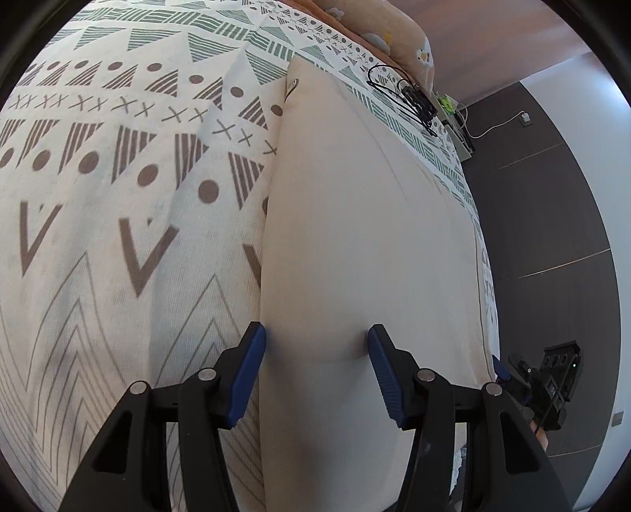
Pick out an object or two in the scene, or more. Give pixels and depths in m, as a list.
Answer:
- patterned bedspread (118,196): 0.089 m
- cream garment (355,236): 0.161 m

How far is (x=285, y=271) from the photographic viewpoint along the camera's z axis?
0.135 m

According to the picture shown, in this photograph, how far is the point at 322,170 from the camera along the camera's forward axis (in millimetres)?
164

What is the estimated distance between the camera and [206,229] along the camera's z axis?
0.120 metres

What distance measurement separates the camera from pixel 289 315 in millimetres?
126

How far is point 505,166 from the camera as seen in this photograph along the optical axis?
3.401ft

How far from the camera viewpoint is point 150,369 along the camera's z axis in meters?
0.083

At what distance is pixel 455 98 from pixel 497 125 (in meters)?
0.333

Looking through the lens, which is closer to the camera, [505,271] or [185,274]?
[185,274]

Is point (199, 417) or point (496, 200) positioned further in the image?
point (496, 200)

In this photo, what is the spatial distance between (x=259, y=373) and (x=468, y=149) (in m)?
1.665

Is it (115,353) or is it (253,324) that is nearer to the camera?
(115,353)

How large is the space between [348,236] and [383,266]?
37 mm

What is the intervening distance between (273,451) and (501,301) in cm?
143.7

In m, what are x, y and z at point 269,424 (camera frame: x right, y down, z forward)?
(-0.025, 0.087, 0.112)

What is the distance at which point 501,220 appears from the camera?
1082 millimetres

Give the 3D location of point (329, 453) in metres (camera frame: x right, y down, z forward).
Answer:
(0.009, 0.106, 0.109)

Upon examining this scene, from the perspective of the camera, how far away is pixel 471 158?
1221mm
